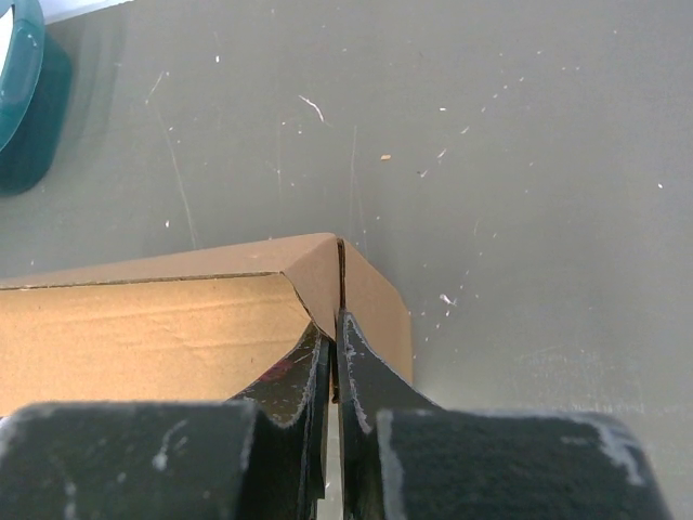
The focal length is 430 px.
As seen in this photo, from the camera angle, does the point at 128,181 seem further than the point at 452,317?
Yes

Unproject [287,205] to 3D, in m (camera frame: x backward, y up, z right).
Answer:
(-0.380, 0.052, -0.053)

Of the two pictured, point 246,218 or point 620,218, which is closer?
point 620,218

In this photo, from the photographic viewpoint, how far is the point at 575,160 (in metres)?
0.32

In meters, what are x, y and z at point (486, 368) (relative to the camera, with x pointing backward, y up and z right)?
(-0.302, -0.075, 0.100)

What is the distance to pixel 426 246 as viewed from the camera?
1.102 ft

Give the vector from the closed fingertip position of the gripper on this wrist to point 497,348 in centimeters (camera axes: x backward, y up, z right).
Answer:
(-15.4, -4.0, 11.2)

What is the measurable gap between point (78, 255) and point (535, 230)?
0.43m

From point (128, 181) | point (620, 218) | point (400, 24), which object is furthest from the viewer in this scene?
point (128, 181)

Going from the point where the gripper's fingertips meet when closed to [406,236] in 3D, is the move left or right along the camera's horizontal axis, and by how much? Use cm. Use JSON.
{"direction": "right", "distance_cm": 5.2}

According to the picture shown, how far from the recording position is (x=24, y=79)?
1.368 ft

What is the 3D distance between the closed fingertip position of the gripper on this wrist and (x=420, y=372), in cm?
18.5

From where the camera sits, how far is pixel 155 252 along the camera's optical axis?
40.8cm

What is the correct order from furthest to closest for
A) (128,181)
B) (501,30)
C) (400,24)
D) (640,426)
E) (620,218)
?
(128,181)
(400,24)
(501,30)
(620,218)
(640,426)

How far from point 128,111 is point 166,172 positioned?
0.341ft

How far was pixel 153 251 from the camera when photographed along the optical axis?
409 millimetres

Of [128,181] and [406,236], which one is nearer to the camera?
[406,236]

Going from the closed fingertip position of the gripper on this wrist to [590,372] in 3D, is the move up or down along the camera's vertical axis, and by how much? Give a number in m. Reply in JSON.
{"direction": "down", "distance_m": 0.053}

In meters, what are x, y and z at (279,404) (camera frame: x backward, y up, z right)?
(-0.074, -0.025, -0.012)

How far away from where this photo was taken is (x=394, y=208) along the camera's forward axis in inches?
13.82

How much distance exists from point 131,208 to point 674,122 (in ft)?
1.57

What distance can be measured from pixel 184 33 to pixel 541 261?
0.45 metres

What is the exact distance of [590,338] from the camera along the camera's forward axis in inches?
11.35

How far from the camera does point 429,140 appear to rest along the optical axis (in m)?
0.36

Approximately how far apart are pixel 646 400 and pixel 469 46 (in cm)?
30.9

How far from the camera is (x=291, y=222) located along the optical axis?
37.5 cm

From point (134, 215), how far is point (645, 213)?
446 mm
